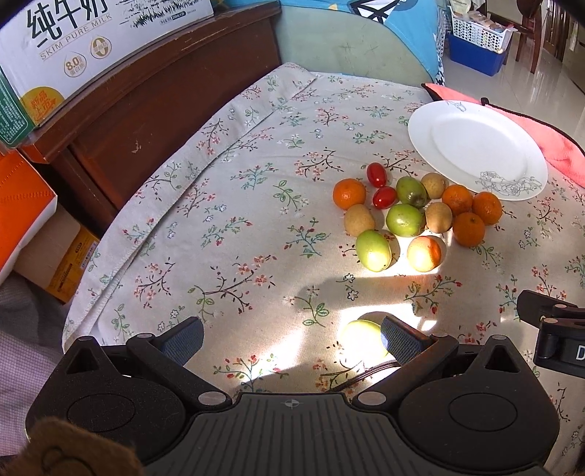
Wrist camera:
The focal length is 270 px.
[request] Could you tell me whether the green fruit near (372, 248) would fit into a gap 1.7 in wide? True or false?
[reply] True.
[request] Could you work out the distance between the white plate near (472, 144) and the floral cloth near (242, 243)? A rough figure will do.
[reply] I get 12 in.
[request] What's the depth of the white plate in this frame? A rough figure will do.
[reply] It's roughly 11 in from the lens.
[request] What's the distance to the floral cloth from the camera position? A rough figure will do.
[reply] Somewhere near 10 in.
